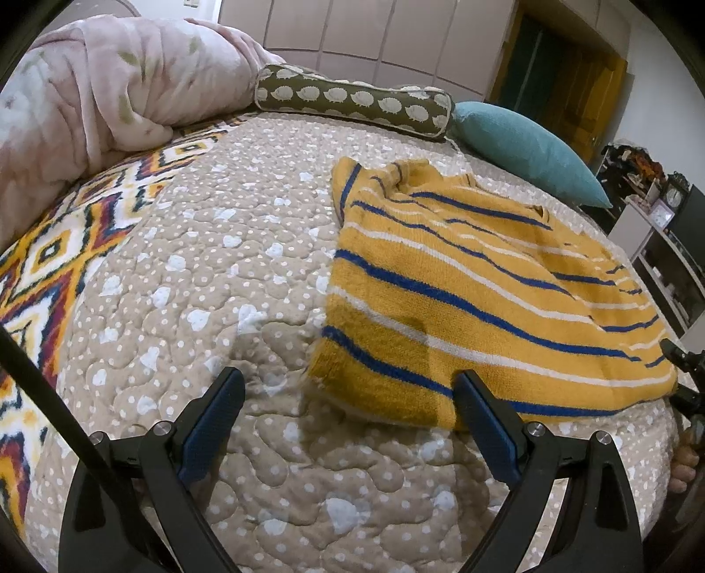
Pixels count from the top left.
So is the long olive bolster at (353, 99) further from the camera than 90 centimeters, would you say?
no
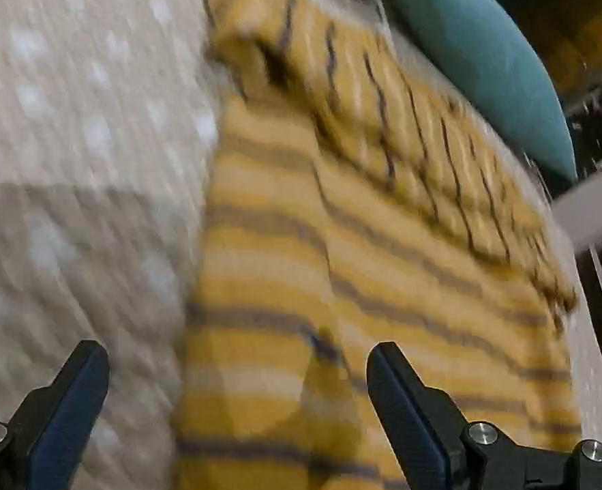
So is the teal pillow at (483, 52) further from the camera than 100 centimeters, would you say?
no
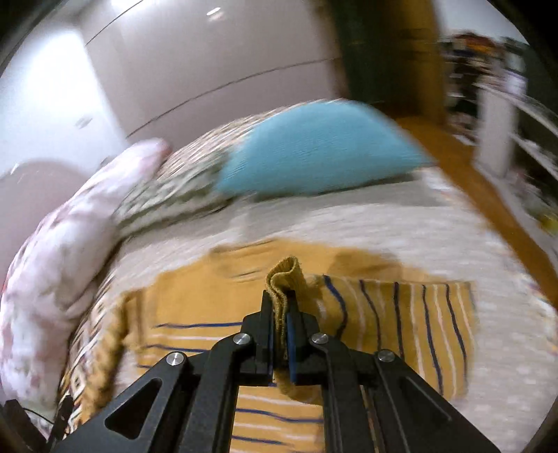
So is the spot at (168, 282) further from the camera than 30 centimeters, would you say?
yes
